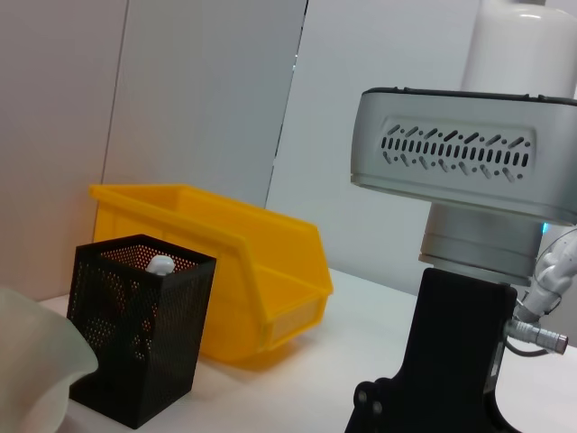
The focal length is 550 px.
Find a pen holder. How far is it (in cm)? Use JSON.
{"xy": [136, 335], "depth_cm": 36.2}
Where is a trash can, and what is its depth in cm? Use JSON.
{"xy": [244, 271], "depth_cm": 45.6}
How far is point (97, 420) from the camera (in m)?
0.38
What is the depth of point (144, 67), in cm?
58.2
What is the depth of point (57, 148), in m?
0.51
